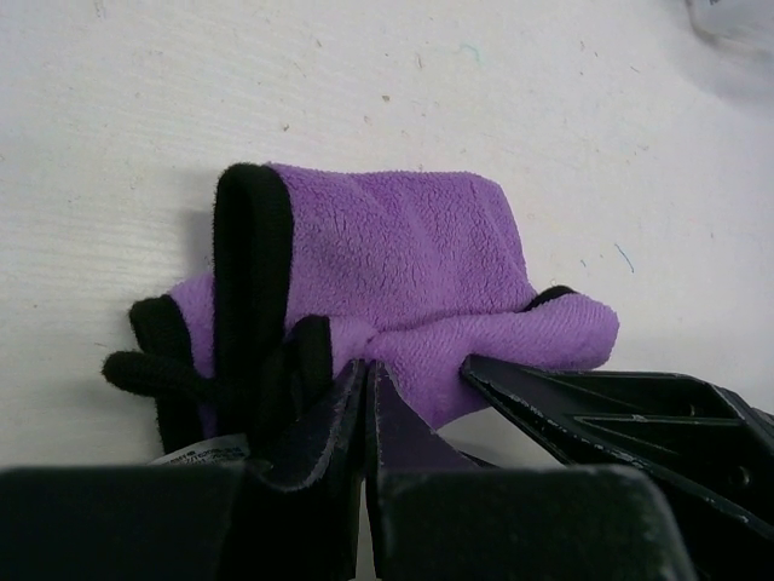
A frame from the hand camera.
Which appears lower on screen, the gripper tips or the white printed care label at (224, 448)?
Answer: the white printed care label at (224, 448)
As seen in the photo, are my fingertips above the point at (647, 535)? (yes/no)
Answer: yes
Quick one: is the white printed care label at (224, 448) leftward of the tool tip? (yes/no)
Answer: yes
